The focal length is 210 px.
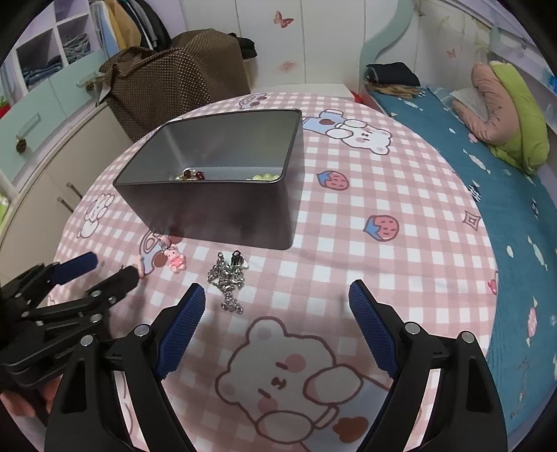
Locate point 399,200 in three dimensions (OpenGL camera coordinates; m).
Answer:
(0.117, 0.029, -0.176)

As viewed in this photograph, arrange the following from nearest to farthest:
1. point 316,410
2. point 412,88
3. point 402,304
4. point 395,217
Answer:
point 316,410 → point 402,304 → point 395,217 → point 412,88

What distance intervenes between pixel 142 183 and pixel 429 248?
0.745ft

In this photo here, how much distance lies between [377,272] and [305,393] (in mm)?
97

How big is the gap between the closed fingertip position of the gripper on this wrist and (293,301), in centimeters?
1.9

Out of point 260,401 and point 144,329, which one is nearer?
point 144,329

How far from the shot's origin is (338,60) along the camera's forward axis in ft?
3.450

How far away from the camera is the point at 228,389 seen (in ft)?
0.357

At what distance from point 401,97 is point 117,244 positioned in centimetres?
144.0

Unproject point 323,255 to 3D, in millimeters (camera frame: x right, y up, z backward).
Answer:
(36, -18, -156)

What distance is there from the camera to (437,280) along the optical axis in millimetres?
128

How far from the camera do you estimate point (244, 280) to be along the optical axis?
0.153 m

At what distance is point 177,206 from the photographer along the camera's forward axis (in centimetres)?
14.3

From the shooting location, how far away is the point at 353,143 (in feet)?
0.760

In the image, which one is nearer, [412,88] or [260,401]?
[260,401]

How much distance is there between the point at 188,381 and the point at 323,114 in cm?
35.1

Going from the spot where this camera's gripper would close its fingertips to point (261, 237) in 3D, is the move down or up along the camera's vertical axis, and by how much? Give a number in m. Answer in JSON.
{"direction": "up", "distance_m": 0.032}

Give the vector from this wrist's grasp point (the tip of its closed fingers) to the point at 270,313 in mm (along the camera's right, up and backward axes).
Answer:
(-4, -19, -8)

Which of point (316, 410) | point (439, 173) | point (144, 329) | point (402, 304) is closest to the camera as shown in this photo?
point (144, 329)

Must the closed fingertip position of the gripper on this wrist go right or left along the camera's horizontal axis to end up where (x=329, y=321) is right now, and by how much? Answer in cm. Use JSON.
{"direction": "right", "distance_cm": 3.5}

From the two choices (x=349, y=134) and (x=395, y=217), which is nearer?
(x=395, y=217)

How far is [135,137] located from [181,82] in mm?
423

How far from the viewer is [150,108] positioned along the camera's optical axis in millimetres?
695

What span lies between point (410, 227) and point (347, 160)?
0.327 ft

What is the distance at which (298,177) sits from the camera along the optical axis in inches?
6.31

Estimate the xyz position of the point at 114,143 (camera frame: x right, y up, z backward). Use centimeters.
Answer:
(-72.9, 40.0, -71.8)

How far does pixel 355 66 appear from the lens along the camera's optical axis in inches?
41.87
